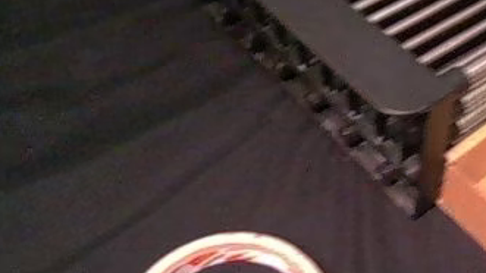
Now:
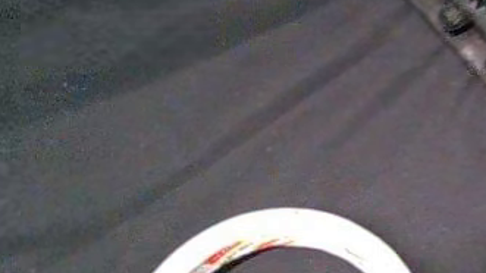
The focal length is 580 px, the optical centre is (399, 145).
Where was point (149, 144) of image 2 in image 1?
[73, 215]
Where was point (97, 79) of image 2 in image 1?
[28, 167]
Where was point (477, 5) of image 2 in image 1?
[330, 89]
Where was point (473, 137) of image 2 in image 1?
[332, 188]
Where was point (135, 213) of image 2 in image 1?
[64, 269]
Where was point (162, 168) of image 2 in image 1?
[85, 232]
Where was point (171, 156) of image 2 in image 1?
[92, 222]
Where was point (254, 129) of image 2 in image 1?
[160, 196]
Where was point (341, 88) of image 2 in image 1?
[229, 159]
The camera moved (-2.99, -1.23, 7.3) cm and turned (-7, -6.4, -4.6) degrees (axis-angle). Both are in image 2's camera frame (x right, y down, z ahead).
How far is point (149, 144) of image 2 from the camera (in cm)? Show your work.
In image 1: (73, 215)
Lens distortion: small
Corrected for the turn = (73, 215) rotated by (7, 6.4, 4.6) degrees = (153, 120)
Parallax in y = 120 - 144 = -24 px
Pixels from centre = 120 - 145 = -25 px
Depth = (focal length * move down - pixels from centre * move ahead) / parallax = (580 * (-1.23) - (-25) * 7.3) / (-24) = (-713.4 - (-182.5)) / (-24) = -530.9 / (-24) = 22.1 cm
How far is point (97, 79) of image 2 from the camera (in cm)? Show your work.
In image 1: (28, 167)
Lens distortion: too large to triangulate
Depth by eye ~ 24.3 cm
